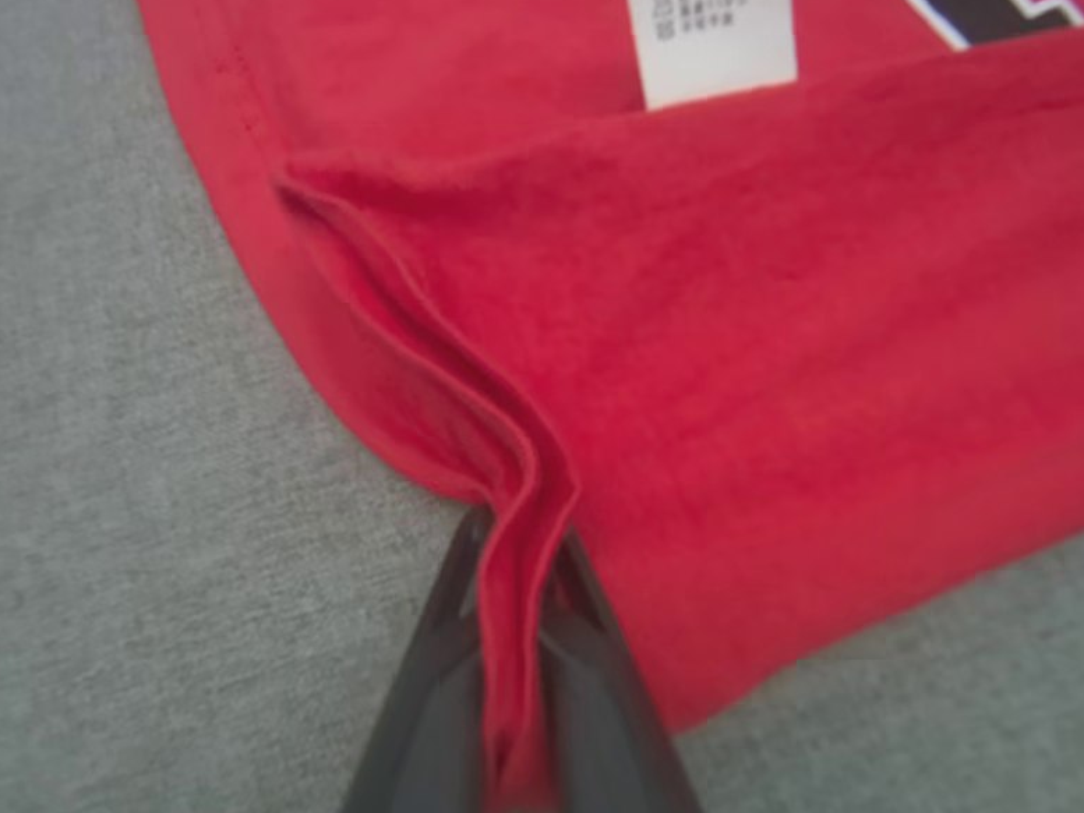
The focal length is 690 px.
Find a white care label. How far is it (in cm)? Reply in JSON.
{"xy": [712, 17], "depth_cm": 10.2}
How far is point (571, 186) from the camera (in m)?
0.108
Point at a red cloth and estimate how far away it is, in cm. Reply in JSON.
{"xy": [836, 327], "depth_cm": 10.3}
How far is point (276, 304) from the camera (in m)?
0.114
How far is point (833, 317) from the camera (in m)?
0.104
